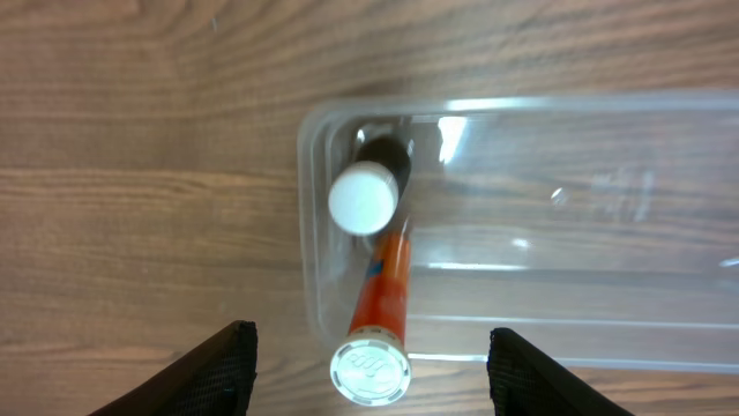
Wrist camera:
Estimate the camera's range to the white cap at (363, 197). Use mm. Depth: 160 millimeters.
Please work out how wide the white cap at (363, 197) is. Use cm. Maybe 3 centimeters.
